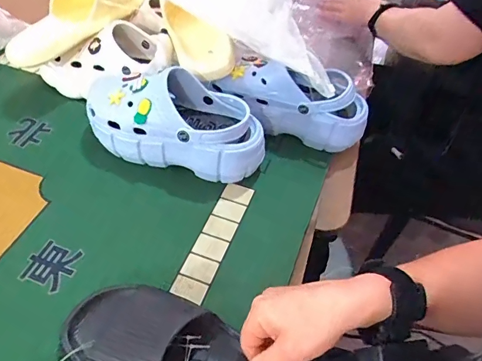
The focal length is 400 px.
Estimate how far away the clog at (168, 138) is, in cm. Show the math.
Opposite edges: (86, 98), (264, 141)
True size ≈ 25.8 cm
Size in the image = sqrt((264 - 86)^2 + (141 - 98)^2) = 183 px
Distance from the camera = focal length * true size / size in the image = 400 * 25.8 / 183 = 56.4 cm
